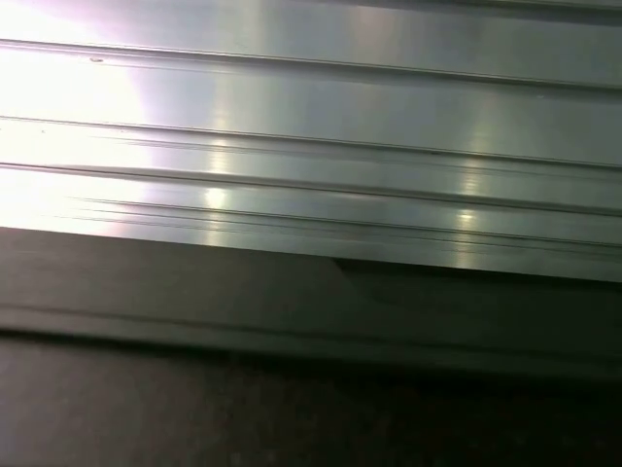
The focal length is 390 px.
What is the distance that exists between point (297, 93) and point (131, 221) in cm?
12.9

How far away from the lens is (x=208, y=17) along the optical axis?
19.5 cm

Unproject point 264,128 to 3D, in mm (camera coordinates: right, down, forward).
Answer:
(-23, -58, 201)

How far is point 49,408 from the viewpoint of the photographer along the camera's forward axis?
149mm

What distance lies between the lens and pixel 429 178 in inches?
8.53

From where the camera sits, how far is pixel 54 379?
15.6cm

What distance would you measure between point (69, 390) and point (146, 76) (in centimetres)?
15.3

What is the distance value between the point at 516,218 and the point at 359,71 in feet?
0.420

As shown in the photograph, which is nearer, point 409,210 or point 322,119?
point 322,119

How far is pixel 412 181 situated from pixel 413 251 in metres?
0.046

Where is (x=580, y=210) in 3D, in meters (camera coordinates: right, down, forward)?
(0.160, -0.018, 0.224)

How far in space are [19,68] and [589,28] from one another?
0.294m

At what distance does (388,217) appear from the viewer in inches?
9.17

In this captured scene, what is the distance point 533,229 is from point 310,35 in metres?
0.171

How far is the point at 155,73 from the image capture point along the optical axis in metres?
0.198

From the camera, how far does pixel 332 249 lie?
0.241 metres

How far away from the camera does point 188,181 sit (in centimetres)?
22.3

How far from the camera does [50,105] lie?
0.665ft

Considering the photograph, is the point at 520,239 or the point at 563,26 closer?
the point at 563,26

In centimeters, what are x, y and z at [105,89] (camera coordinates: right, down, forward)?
(-10.7, -7.9, 20.0)

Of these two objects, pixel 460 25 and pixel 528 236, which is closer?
pixel 460 25
